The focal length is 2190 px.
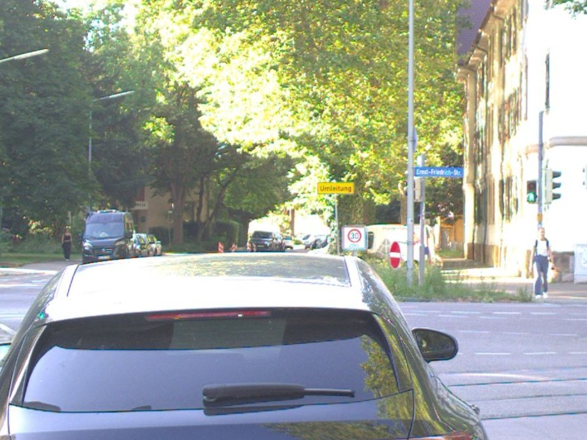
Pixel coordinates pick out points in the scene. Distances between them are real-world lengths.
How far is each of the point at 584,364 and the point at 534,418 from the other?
22.9ft

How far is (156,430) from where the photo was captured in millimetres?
6007

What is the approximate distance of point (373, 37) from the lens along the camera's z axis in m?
61.8

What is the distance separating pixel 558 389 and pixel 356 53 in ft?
135

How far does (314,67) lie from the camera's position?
210 feet

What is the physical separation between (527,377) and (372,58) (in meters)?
39.5

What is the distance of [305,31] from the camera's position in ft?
228

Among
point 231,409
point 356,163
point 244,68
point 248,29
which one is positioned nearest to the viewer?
point 231,409

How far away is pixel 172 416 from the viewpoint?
6.05m

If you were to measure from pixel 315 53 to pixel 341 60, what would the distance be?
1346mm

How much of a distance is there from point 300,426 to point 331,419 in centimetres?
9

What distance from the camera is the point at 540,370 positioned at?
80.1 ft

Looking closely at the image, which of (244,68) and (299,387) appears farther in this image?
(244,68)

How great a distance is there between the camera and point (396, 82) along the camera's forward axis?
6685 cm

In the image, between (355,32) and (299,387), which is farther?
(355,32)

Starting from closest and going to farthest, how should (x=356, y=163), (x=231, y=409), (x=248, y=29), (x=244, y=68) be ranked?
(x=231, y=409)
(x=248, y=29)
(x=356, y=163)
(x=244, y=68)

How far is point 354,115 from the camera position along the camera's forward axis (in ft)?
219

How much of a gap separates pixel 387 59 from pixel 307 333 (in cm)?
6108

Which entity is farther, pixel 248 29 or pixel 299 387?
pixel 248 29

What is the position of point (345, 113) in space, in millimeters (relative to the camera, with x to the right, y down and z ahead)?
(1539, -3145, 64843)

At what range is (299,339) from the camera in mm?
6134

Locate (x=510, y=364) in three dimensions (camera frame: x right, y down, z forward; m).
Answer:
(2.50, 1.66, 25.25)

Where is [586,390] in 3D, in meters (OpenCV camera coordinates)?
(2.87, 1.65, 21.37)
